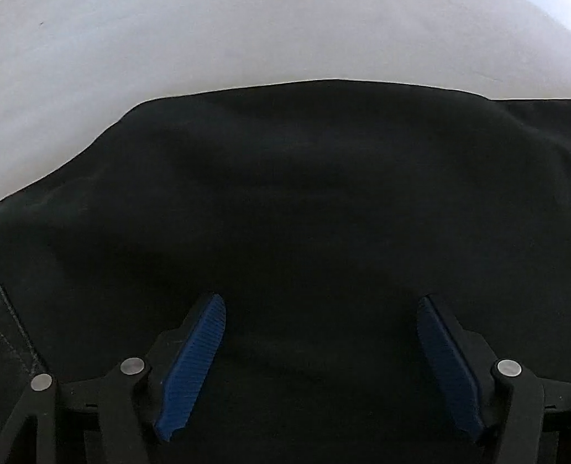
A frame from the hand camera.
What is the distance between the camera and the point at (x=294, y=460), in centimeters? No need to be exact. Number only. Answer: 10
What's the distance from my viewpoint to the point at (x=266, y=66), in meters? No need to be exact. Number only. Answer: 0.22
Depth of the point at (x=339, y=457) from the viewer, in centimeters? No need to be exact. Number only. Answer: 10
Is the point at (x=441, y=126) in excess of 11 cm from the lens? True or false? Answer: true
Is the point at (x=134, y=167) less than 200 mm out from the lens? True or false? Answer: true
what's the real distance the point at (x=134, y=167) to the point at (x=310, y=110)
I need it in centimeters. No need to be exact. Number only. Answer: 9
